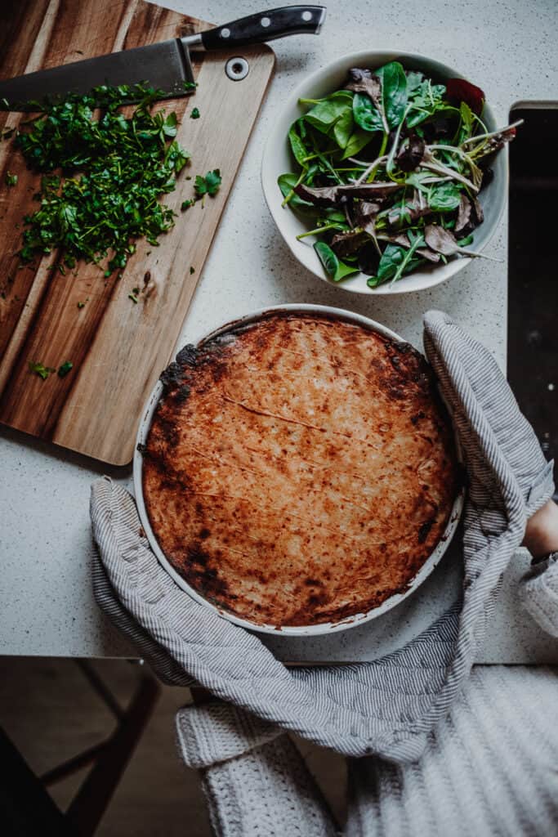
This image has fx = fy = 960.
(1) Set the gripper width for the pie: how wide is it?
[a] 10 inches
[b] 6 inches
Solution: [a] 10 inches
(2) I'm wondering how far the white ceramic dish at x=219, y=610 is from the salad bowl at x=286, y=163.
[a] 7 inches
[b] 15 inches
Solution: [b] 15 inches
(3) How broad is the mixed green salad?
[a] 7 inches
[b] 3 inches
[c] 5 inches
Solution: [a] 7 inches
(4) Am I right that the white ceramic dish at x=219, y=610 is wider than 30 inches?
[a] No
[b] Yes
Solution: [a] No
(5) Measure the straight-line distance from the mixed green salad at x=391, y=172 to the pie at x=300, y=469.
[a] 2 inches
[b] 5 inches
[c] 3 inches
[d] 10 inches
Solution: [d] 10 inches
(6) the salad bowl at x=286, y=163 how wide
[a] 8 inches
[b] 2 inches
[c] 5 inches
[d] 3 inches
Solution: [a] 8 inches
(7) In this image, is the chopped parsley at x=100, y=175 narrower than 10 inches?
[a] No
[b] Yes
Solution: [b] Yes
